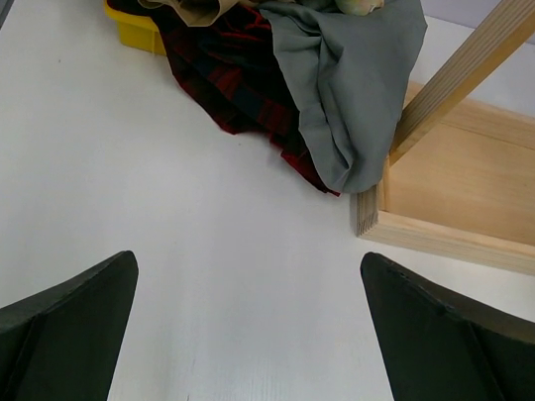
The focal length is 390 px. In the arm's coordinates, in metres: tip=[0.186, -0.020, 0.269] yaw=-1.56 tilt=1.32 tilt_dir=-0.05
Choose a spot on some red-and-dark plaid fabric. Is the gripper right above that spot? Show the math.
Red-and-dark plaid fabric: pixel (236, 78)
Where the gripper would land: (191, 340)
Gap right in the image: about 0.022 m
Gap up in the image: about 0.286 m
Image right, in the arm's axes = (cos(yaw), sin(yaw)) = (cos(-1.56), sin(-1.56)) = (0.011, -1.000)
Image up, in the arm's axes = (-sin(yaw), cos(yaw)) = (1.000, 0.011)
Move = gap right * image right + gap up * image up = 0.022 * (0.011, -1.000) + 0.286 * (1.000, 0.011) = (0.286, -0.019) m
Goal = tip + move = (0.186, -0.020) + (0.286, -0.019) = (0.472, -0.039) m
Distance to move = sqrt(0.286^2 + (-0.019)^2) = 0.287 m
Lined up (within 0.02 m)? 0.287 >= 0.02, so no
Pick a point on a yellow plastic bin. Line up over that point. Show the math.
Yellow plastic bin: pixel (132, 23)
Where the gripper would land: (191, 340)
Gap right in the image: about -0.105 m
Gap up in the image: about 0.350 m
Image right, in the arm's axes = (cos(yaw), sin(yaw)) = (cos(-1.56), sin(-1.56)) = (0.011, -1.000)
Image up, in the arm's axes = (-sin(yaw), cos(yaw)) = (1.000, 0.011)
Move = gap right * image right + gap up * image up = -0.105 * (0.011, -1.000) + 0.350 * (1.000, 0.011) = (0.349, 0.109) m
Goal = tip + move = (0.186, -0.020) + (0.349, 0.109) = (0.535, 0.089) m
Distance to move = sqrt(0.349^2 + 0.109^2) = 0.366 m
Lined up already (within 0.02 m)? 0.366 >= 0.02, so no
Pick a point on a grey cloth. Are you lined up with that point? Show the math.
Grey cloth: pixel (355, 78)
Where the gripper would land: (191, 340)
Gap right in the image: about 0.140 m
Gap up in the image: about 0.256 m
Image right, in the arm's axes = (cos(yaw), sin(yaw)) = (cos(-1.56), sin(-1.56)) = (0.011, -1.000)
Image up, in the arm's axes = (-sin(yaw), cos(yaw)) = (1.000, 0.011)
Move = gap right * image right + gap up * image up = 0.140 * (0.011, -1.000) + 0.256 * (1.000, 0.011) = (0.258, -0.137) m
Goal = tip + move = (0.186, -0.020) + (0.258, -0.137) = (0.444, -0.157) m
Distance to move = sqrt(0.258^2 + (-0.137)^2) = 0.292 m
Lined up (within 0.02 m)? 0.292 >= 0.02, so no
